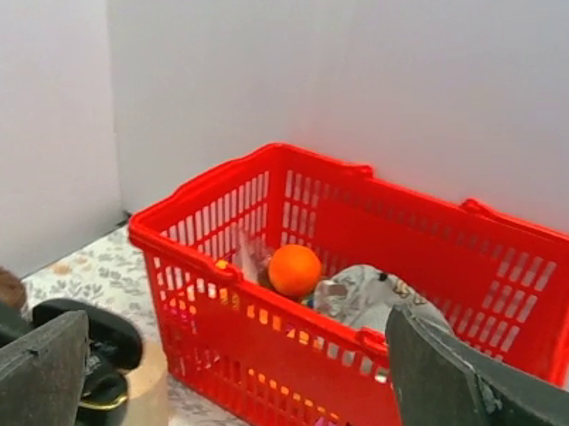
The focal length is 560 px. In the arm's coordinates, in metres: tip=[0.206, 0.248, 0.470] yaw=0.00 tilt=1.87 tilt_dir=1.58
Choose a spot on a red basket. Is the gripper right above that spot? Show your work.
Red basket: pixel (293, 372)
Spot straight below the gripper: below the image
Gap right in the image ≈ 0.067 m
Gap up in the image ≈ 0.299 m
Image right, in the arm's axes = (cos(yaw), sin(yaw)) = (cos(0.00), sin(0.00)) = (1.000, 0.000)
Image up, in the arm's axes = (-sin(yaw), cos(yaw)) = (0.000, 1.000)
Move = gap right * image right + gap up * image up = 0.067 * (1.000, 0.000) + 0.299 * (0.000, 1.000) = (0.067, 0.299) m
Target = tip + move = (0.206, 0.248) + (0.067, 0.299) = (0.273, 0.547) m
Distance to move = sqrt(0.067^2 + 0.299^2) = 0.306 m
Lined up (within 0.02 m)? 0.306 >= 0.02, so no
